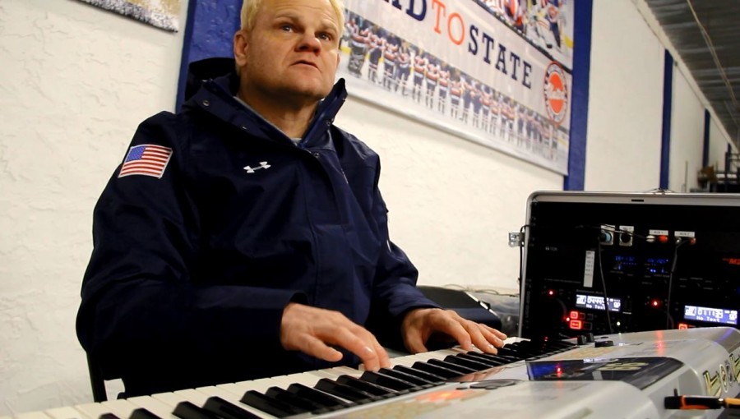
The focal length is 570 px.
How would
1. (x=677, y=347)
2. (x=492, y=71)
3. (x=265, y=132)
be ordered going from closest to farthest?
(x=677, y=347), (x=265, y=132), (x=492, y=71)

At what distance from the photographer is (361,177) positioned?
1217 millimetres

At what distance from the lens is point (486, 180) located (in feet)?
10.6

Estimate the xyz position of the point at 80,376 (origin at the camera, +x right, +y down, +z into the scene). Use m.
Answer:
(-0.75, 0.43, 1.47)

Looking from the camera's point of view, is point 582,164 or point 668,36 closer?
point 582,164

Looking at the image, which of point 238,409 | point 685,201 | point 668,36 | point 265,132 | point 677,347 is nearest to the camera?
point 238,409

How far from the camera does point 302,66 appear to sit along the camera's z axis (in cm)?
111

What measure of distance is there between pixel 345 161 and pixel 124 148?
0.71 metres

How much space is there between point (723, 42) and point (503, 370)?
7.71 meters

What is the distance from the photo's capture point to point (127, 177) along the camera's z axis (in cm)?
86

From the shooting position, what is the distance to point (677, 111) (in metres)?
7.65

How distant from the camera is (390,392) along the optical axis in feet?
1.76

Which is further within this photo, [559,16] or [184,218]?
[559,16]

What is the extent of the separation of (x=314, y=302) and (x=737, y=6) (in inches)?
257

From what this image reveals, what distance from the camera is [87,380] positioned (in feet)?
4.90

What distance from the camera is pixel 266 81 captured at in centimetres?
112

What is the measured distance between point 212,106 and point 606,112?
474 centimetres

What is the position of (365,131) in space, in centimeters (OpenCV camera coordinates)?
(-2, -33, 237)

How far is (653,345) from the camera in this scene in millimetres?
824

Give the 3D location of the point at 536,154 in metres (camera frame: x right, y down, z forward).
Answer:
(1.09, -0.36, 3.71)

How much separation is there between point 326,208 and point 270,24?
40 cm

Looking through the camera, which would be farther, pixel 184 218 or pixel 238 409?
pixel 184 218

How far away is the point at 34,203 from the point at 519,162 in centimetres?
284
